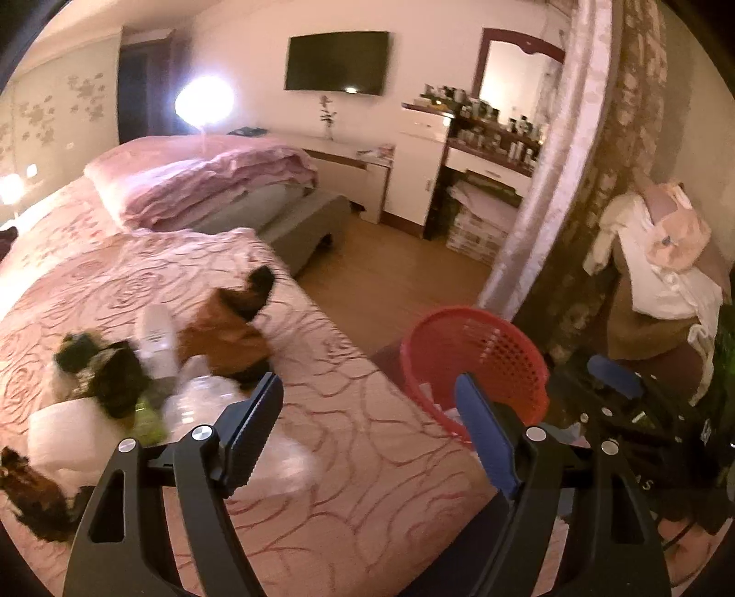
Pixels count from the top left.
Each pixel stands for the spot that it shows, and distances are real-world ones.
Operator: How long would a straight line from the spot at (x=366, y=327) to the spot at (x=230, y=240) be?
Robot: About 0.804 meters.
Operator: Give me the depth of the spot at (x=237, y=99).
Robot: About 2.137 meters.
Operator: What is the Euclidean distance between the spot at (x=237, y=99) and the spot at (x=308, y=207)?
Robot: About 2.249 meters.
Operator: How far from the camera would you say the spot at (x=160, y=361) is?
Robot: About 0.181 meters.
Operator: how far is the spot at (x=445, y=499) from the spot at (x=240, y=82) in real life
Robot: About 3.320 meters.
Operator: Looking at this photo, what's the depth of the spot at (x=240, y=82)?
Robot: About 2.000 meters.
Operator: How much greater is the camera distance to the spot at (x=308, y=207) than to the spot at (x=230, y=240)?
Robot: About 0.814 meters.
